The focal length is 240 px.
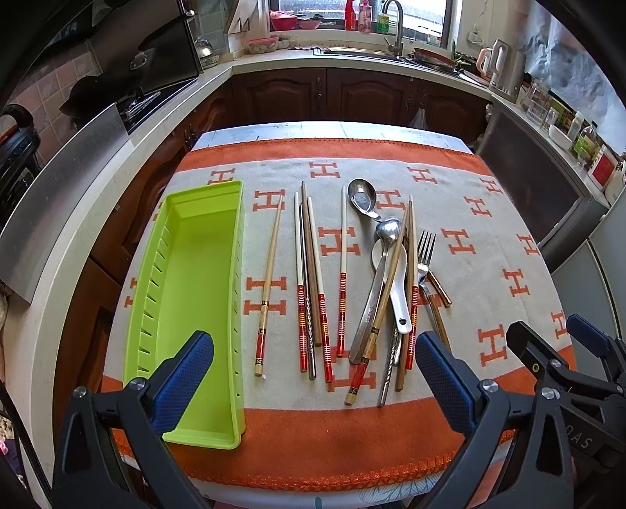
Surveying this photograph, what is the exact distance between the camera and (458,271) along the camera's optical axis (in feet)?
0.878

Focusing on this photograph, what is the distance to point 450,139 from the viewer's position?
1.578 ft

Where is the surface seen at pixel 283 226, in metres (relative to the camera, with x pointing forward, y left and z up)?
(0.310, 0.037, 0.052)

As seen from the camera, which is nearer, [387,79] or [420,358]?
[420,358]

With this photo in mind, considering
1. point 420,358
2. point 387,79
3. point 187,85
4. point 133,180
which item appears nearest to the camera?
point 420,358

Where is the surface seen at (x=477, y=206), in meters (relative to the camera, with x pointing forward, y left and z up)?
(0.336, -0.287, 0.102)

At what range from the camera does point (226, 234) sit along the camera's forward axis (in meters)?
0.301

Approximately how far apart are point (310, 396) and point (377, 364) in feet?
0.231

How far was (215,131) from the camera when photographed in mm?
498

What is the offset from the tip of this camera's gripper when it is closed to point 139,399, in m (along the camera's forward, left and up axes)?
(-0.076, 0.057, -0.009)

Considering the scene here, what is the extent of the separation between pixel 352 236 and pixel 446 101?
0.927 metres

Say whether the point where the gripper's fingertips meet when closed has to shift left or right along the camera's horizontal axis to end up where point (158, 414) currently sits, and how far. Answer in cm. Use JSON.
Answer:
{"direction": "left", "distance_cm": 5.0}

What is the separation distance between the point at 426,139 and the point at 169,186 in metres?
0.565

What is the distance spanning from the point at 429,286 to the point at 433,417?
0.149 meters

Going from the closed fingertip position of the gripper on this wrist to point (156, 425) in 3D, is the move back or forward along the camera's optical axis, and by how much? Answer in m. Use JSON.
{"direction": "back", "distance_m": 0.078}

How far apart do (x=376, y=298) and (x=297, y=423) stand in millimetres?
151

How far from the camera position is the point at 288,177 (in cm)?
36.5

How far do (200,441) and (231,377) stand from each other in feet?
0.216

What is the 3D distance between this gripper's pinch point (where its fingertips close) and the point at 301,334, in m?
0.103

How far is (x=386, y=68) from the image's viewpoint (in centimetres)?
63.6

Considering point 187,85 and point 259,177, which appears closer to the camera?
point 259,177

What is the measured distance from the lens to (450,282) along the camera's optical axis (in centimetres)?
25.9

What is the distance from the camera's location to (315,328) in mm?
231

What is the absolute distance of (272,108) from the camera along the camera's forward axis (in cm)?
80.4

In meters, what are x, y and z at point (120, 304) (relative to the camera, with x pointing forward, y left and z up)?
(0.248, 0.258, -0.052)

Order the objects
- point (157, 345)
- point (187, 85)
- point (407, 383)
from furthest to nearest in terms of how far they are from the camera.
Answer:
point (187, 85)
point (157, 345)
point (407, 383)

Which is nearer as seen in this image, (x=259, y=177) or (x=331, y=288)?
(x=331, y=288)
